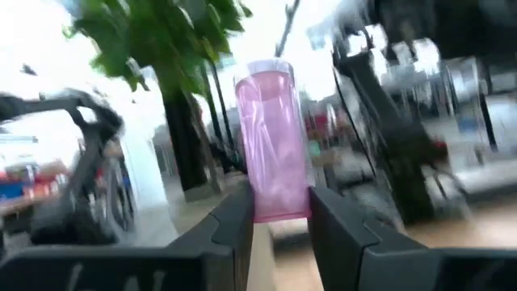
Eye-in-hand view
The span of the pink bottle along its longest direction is 7 centimeters.
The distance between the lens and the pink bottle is 11 centimeters.
